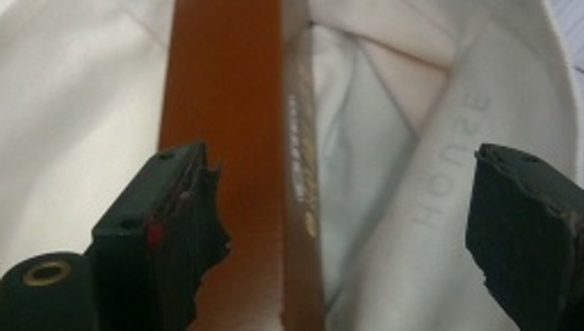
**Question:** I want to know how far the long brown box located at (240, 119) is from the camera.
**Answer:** Its depth is about 17.2 cm.

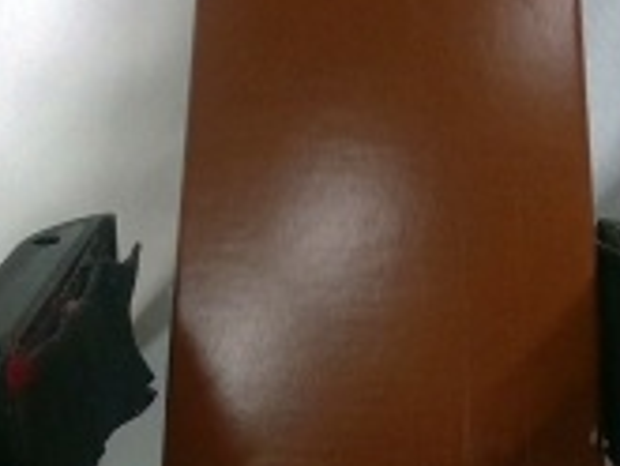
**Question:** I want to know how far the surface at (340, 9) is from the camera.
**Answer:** Its depth is about 9.2 cm.

